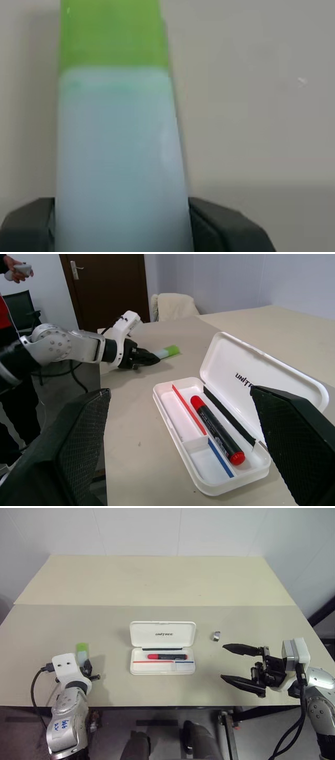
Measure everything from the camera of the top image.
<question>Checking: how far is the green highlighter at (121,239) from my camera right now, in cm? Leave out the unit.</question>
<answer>8.3</answer>
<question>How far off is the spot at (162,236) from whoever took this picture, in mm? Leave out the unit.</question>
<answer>85</answer>
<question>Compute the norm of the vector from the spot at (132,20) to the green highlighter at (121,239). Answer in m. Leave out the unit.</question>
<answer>0.055</answer>
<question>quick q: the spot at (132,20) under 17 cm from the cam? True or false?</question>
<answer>True.</answer>
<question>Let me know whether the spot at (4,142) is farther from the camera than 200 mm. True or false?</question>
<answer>False.</answer>
